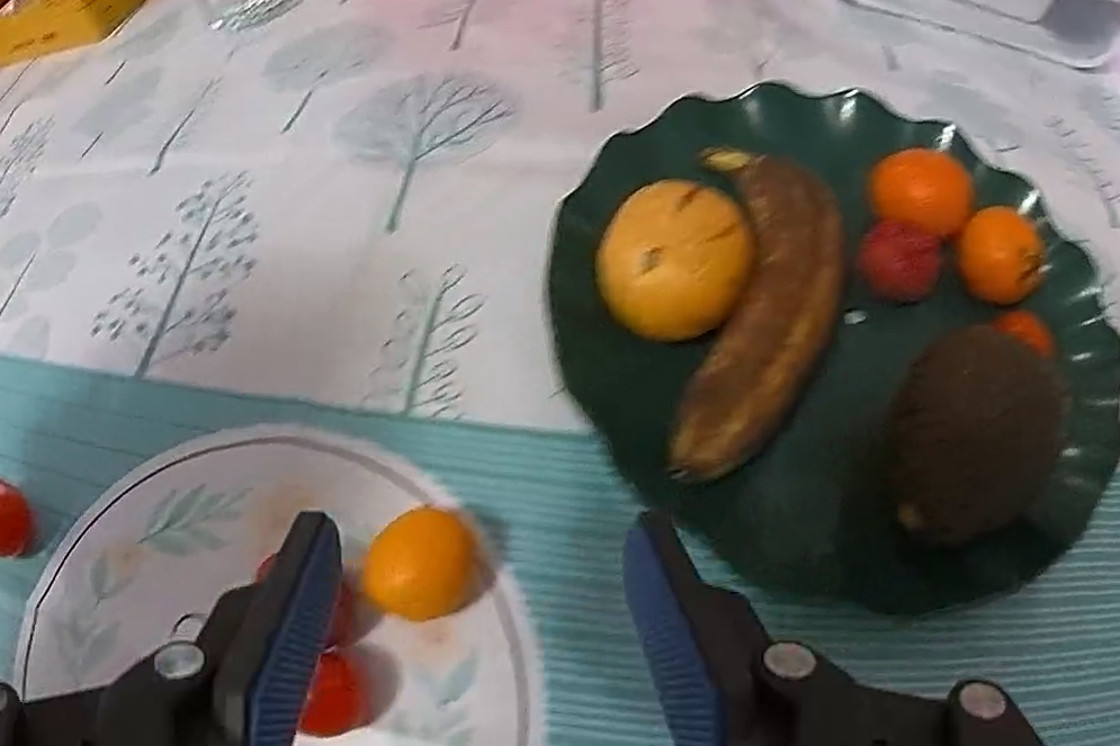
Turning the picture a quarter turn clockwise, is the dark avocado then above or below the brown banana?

below

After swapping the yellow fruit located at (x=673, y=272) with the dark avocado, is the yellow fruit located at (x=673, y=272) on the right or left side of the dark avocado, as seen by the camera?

right

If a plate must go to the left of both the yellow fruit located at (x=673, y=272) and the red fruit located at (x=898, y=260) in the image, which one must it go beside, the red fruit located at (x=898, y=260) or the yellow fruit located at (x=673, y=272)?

the yellow fruit

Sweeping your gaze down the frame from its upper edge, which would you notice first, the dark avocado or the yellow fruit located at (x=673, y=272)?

the yellow fruit

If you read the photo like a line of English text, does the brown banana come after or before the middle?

after

